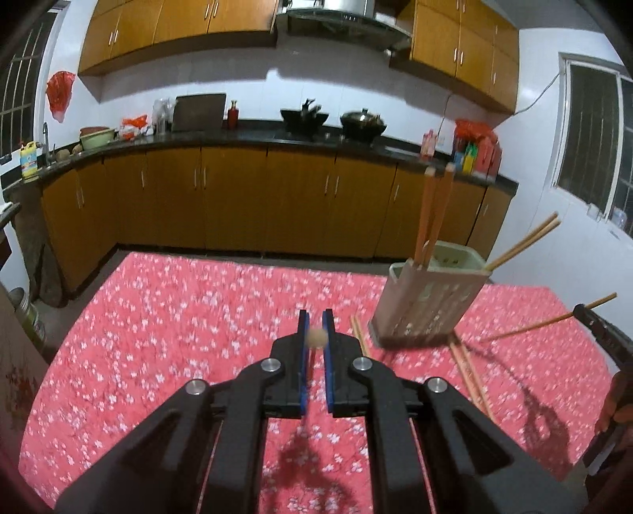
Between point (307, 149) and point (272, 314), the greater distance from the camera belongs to point (307, 149).
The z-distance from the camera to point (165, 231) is 1.38 m.
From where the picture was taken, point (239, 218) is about 1.41 m away.
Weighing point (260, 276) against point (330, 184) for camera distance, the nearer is point (260, 276).
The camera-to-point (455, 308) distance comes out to 0.29 m.
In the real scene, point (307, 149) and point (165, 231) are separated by 1.04 m, point to point.
